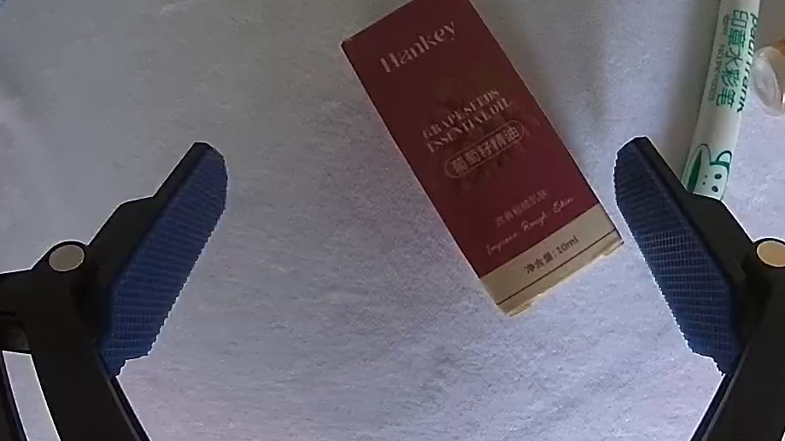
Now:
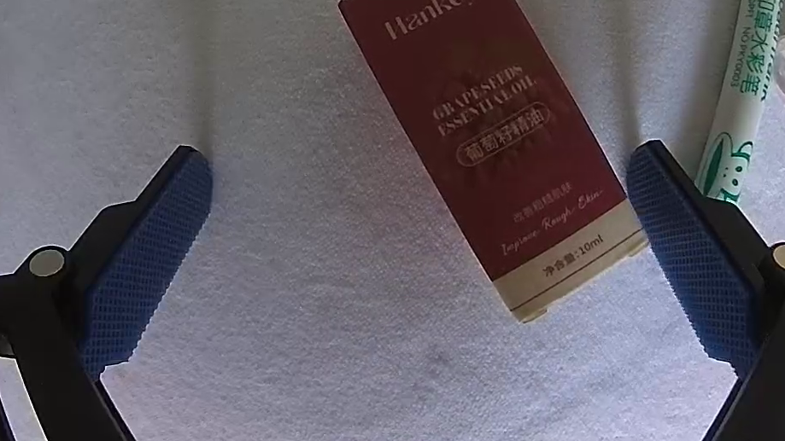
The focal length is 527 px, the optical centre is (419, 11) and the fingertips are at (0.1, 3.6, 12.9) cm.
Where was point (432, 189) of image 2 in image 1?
[429, 202]
